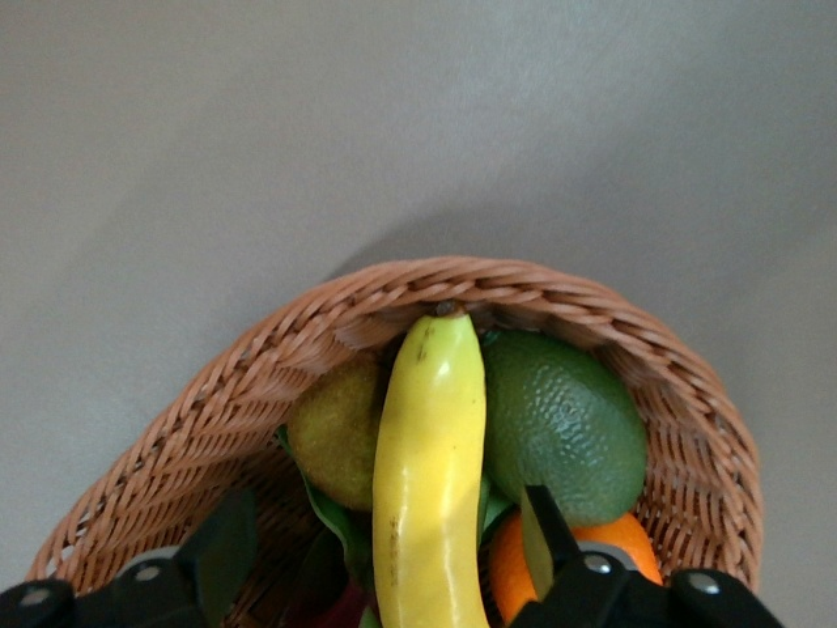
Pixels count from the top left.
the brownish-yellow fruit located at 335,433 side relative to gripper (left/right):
left
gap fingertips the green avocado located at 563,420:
2.7 inches
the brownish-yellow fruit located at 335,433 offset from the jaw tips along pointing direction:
1.6 inches
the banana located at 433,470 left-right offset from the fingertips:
0.6 inches to the right
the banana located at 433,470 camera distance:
6.7 inches
